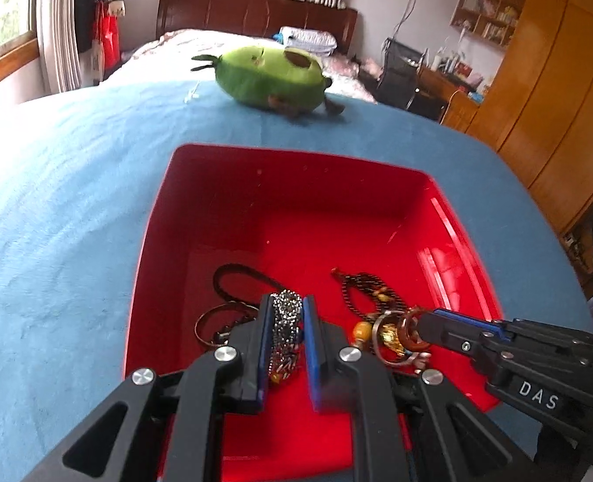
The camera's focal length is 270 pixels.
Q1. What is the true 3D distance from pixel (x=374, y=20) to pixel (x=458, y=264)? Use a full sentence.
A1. From pixel (x=374, y=20) to pixel (x=458, y=264) it is 287.4 centimeters.

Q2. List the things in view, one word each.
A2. Tray, jewelry, plush, gripper, bed, chair, wardrobe, shelf, curtain, window

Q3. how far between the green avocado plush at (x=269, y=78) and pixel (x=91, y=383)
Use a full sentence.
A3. The green avocado plush at (x=269, y=78) and pixel (x=91, y=383) sit about 42.7 centimeters from each other.

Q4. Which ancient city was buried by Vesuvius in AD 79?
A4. Pompeii was buried by the eruption of Vesuvius in AD 79.

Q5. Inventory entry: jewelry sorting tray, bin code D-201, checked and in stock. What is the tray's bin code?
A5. The tray's bin code is D-201.

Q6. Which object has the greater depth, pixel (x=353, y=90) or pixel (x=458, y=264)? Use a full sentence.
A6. Of pixel (x=353, y=90) and pixel (x=458, y=264), the one farther from the camera is pixel (x=353, y=90).

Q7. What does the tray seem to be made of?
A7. The tray seems to be made of plastic.

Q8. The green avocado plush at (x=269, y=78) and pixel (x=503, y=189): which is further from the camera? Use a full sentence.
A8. Depth comparison of the green avocado plush at (x=269, y=78) and pixel (x=503, y=189): the farther is pixel (x=503, y=189).

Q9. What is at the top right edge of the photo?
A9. It is a wooden wardrobe or cabinet.

